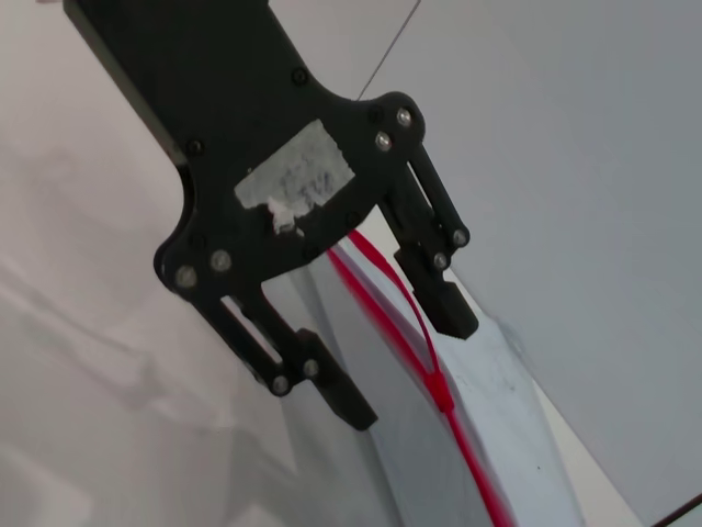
How far does the point at column 496, row 167 sit from the point at column 545, row 382, in cm? 15.5
Of the two, the point at column 78, row 223 and the point at column 496, row 167, which is closest to the camera? point at column 78, row 223
The point at column 603, row 45 and the point at column 522, row 377: distance, in cm? 21.8
How far is the point at column 417, row 429 away from the point at column 78, row 223, in cm? 19.6
How far does the point at column 545, row 382 lie from the point of view of this shot, in cm? 45.2
quick q: the point at column 593, row 189 under 60 centimeters from the cam? Write 1 for yes and 0 for no. 1
